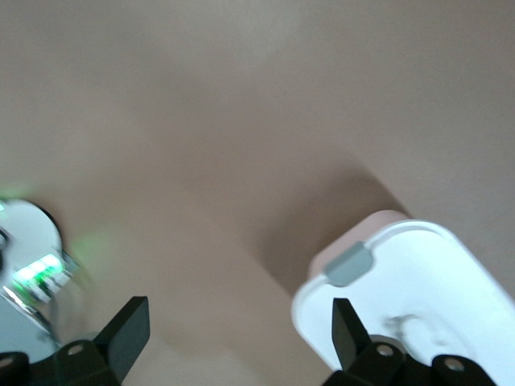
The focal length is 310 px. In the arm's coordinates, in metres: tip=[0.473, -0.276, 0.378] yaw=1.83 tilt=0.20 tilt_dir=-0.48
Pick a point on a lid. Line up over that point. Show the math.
Lid: at (419, 291)
Where the gripper would land: (283, 180)
Offset right in the picture ≈ 0.181 m
Offset up in the picture ≈ -0.114 m
Picture right, in the arm's axes = (cos(yaw), sin(yaw)) = (cos(1.83), sin(1.83)) = (-0.256, 0.967)
Picture up, in the arm's axes = (-sin(yaw), cos(yaw)) = (-0.967, -0.256)
Move = offset right × picture right + offset up × picture up = 0.181 × (-0.256, 0.967) + (-0.114) × (-0.967, -0.256) = (0.064, 0.204) m
New position = tip + move = (0.473, -0.276) + (0.064, 0.204) = (0.537, -0.072) m
Length of the move = √(0.064² + 0.204²) = 0.214 m
Lined up before the move (within 0.02 m)? 0.214 ≥ 0.02, so no
